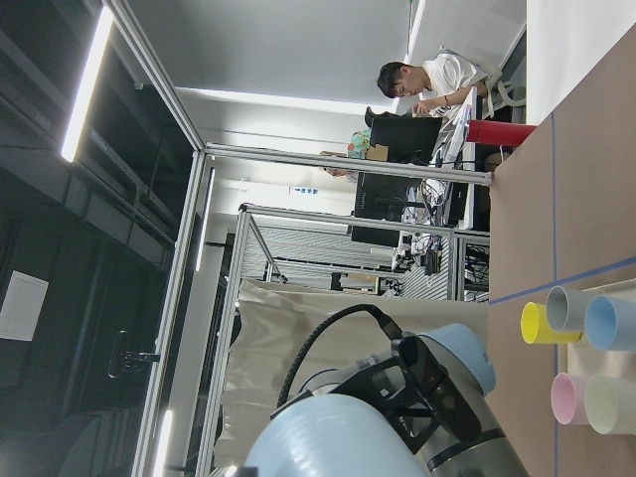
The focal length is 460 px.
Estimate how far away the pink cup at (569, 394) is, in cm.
67.2
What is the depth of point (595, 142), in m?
0.855
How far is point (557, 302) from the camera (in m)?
0.768
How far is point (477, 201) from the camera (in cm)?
204.7
